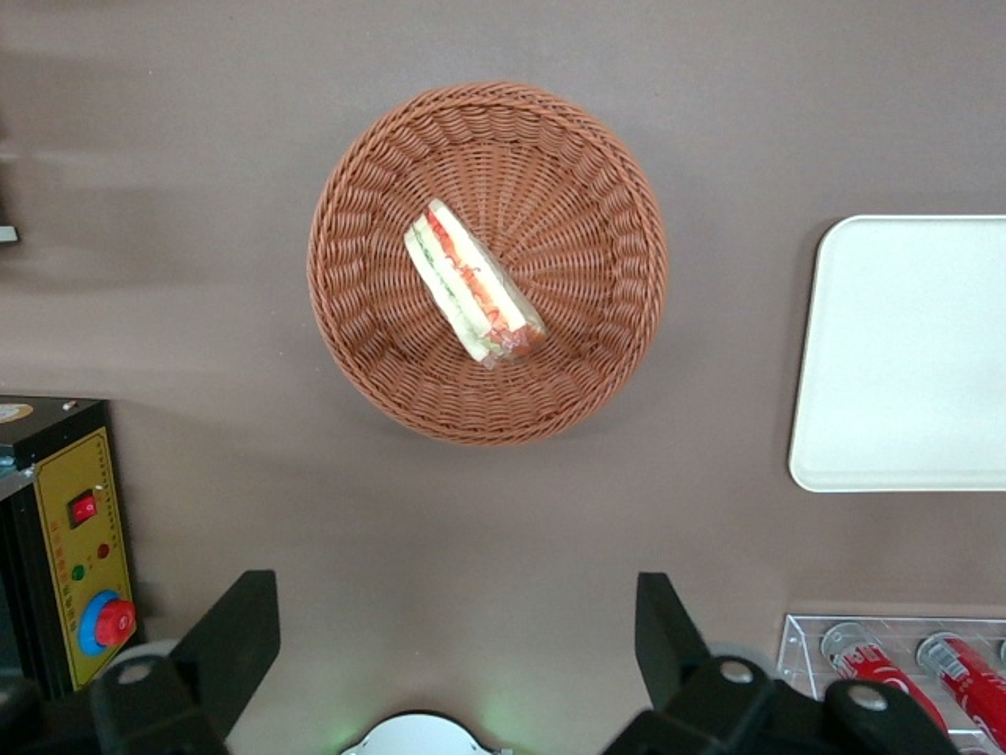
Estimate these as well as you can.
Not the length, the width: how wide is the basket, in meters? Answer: Approximately 0.289 m
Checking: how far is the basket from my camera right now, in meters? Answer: Approximately 0.512 m
